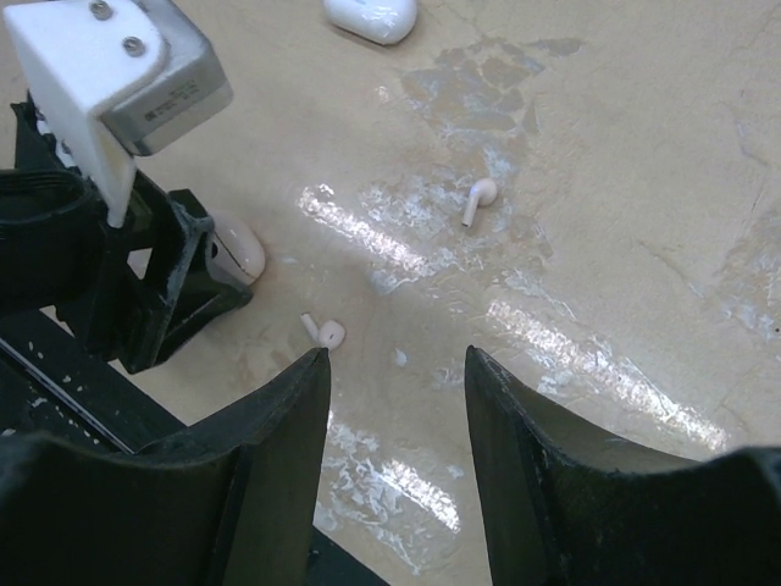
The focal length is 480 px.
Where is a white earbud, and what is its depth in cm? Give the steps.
Pixel: (483, 192)
Opposite edges: (465, 212), (493, 182)
Span in pixels = sqrt((493 - 465)^2 + (212 - 182)^2) = 41 px
True span ≈ 2.4 cm
Distance = focal length * true span / span in pixels = 480 * 2.4 / 41 = 28.1 cm
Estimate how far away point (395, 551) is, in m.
0.264
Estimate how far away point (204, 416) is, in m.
0.298
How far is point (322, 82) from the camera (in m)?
0.329
